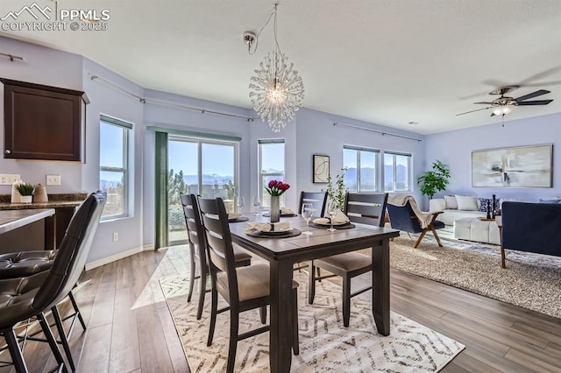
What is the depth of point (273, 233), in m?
1.660
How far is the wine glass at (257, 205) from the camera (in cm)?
266.6
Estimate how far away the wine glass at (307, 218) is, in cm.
178.8
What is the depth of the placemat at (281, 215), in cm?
264.1
